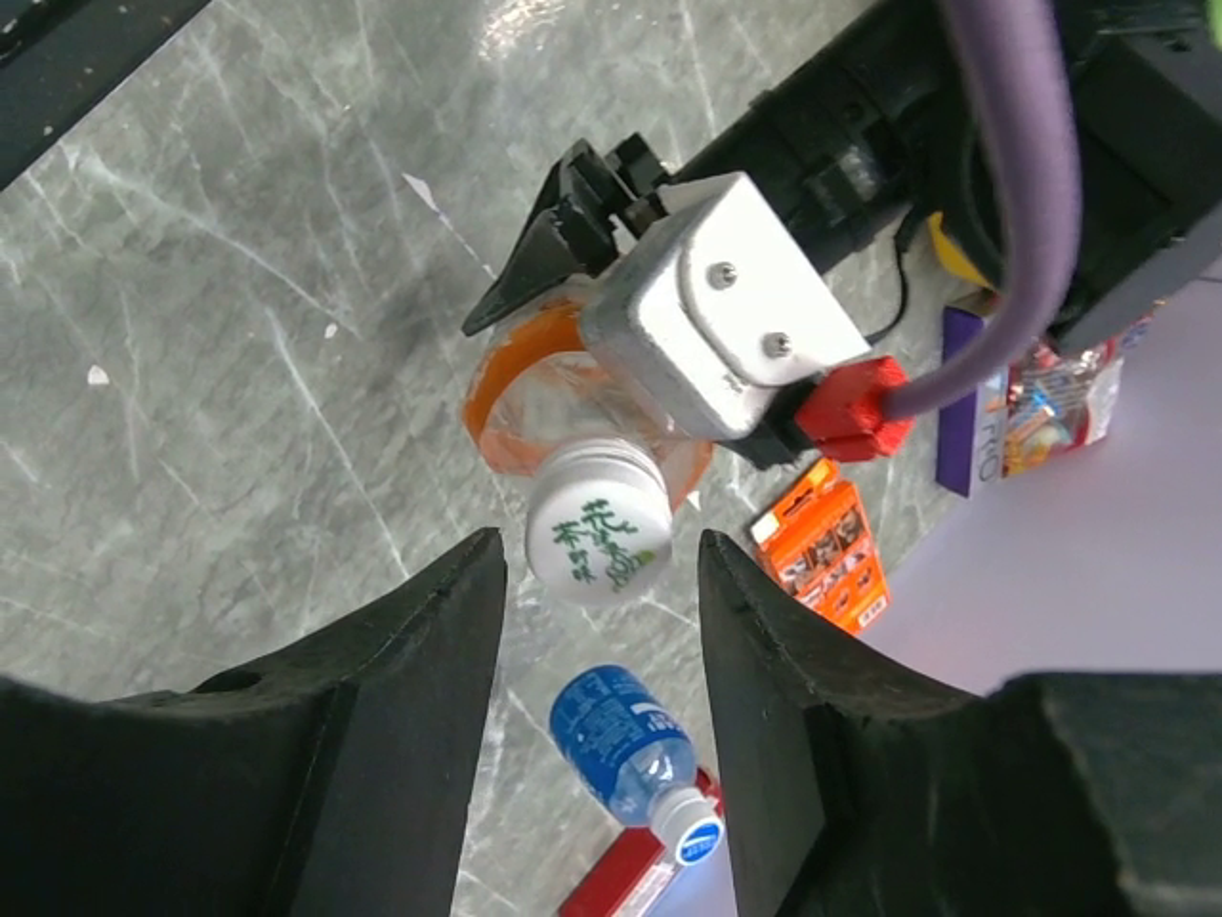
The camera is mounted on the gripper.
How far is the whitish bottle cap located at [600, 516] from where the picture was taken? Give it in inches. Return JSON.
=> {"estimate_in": 5.8}
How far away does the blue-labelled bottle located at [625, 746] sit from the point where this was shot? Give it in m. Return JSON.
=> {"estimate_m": 0.402}
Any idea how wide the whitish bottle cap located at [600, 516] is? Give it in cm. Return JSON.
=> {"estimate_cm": 2.8}
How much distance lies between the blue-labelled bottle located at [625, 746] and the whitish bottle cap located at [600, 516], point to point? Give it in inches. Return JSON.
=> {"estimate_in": 11.5}
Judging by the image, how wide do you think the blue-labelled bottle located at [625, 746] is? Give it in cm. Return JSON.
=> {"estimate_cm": 5.7}
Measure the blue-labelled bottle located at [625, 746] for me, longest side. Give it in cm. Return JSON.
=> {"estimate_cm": 12.0}
